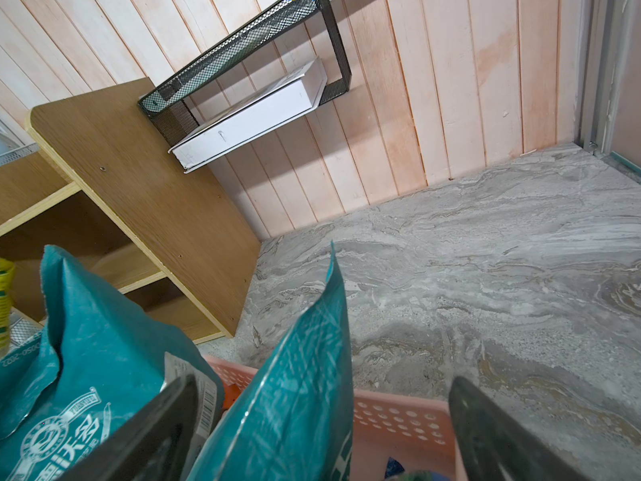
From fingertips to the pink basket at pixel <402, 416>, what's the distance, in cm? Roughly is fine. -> Straight-line range from the fingertips to the pink basket at pixel <402, 416>: 19 cm.
